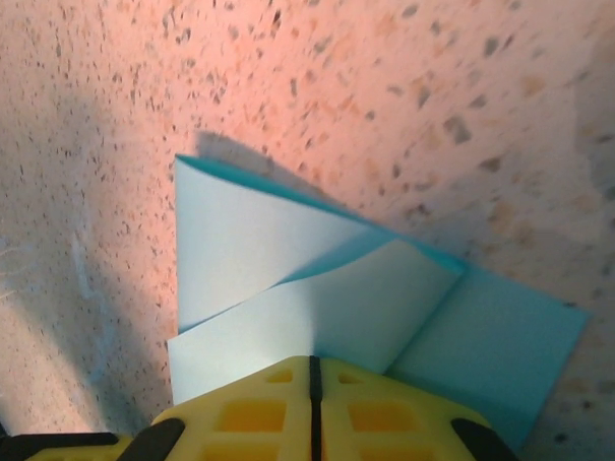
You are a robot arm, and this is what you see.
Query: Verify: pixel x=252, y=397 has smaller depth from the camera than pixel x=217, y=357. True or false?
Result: true
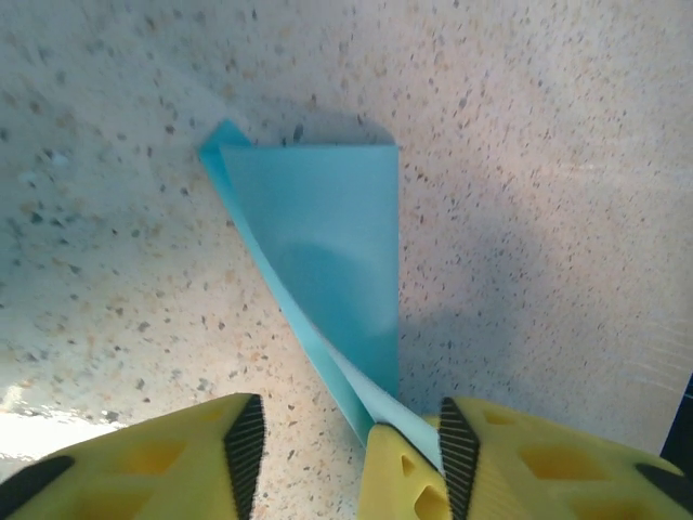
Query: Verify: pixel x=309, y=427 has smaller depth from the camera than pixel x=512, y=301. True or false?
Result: true
